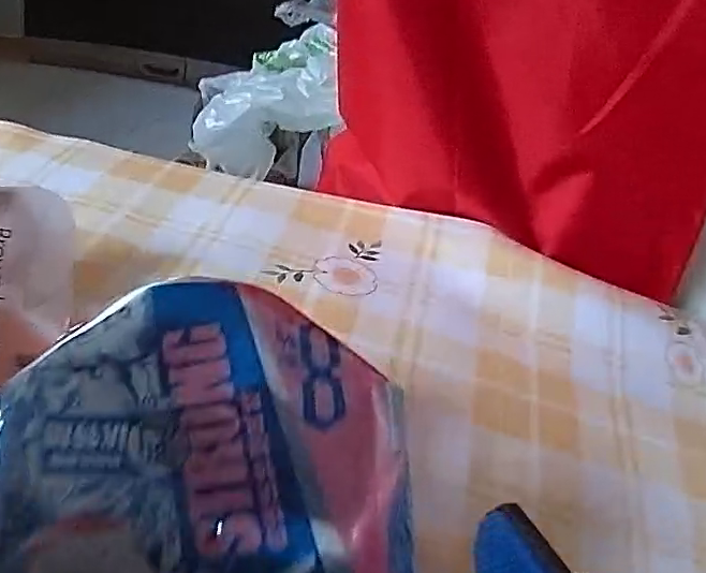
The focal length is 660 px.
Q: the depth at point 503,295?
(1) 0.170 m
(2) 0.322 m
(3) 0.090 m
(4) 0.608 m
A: (2)
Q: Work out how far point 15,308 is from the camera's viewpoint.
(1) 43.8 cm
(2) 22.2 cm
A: (2)
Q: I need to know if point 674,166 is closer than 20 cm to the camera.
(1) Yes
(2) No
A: (2)
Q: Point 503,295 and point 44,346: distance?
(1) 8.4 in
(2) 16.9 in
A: (1)
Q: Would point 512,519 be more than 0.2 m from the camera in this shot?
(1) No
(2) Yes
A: (1)
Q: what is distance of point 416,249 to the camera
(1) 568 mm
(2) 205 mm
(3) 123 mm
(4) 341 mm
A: (4)
